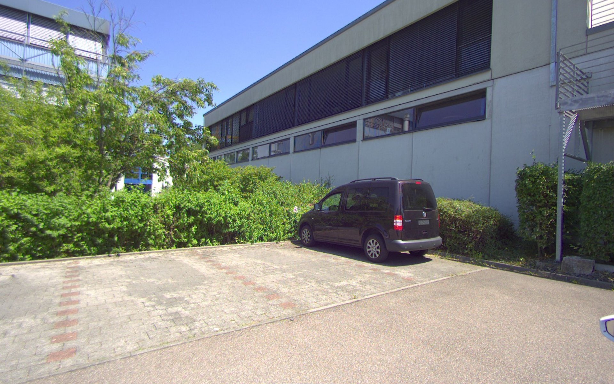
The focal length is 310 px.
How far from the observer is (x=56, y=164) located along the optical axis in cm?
731

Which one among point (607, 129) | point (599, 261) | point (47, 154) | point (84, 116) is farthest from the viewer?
point (84, 116)

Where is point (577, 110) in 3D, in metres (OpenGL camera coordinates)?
(6.00, 1.79, -7.05)

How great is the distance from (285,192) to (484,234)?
24.8ft

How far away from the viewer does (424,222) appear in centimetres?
736

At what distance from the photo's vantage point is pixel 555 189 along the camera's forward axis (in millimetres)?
6542

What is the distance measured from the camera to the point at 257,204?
9946mm

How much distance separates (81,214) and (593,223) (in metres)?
10.4

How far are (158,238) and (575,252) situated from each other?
30.5 ft

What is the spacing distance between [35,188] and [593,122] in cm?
1342

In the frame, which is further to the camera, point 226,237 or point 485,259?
point 226,237

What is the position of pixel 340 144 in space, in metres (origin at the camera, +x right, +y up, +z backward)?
(1.48, 2.34, -15.25)

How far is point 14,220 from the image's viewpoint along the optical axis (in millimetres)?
6367

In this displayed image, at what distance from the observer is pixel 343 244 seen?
29.8 feet

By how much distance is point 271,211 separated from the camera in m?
10.0

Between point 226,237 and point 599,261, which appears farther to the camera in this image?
point 226,237

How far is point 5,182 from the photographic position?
23.9 ft

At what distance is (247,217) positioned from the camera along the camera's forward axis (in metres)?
9.56

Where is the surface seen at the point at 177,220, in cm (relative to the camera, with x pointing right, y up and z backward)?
(-339, -64, -812)

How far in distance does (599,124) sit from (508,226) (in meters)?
3.10

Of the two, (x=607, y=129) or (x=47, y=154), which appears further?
(x=607, y=129)

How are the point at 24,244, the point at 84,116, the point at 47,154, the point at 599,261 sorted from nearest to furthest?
the point at 599,261 < the point at 24,244 < the point at 47,154 < the point at 84,116

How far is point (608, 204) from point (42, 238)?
1117cm
